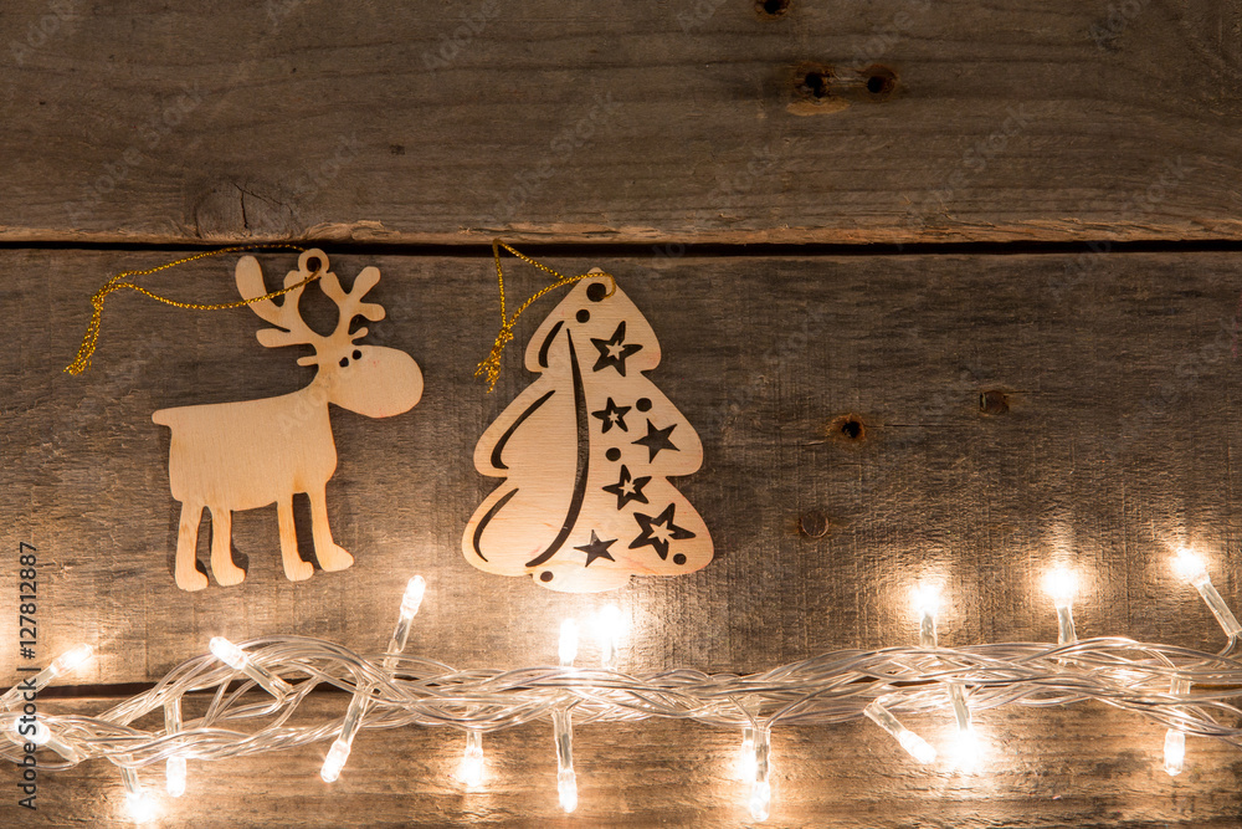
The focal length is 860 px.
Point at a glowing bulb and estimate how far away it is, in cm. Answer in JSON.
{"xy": [565, 760], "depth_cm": 20.2}
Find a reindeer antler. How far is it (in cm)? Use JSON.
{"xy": [275, 311], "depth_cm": 21.6}
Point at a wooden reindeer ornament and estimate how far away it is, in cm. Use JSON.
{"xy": [281, 426], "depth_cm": 21.3}
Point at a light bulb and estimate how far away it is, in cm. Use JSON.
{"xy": [405, 619], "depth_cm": 20.9}
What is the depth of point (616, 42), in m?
0.220
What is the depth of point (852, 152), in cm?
21.9
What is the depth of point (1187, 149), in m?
0.219
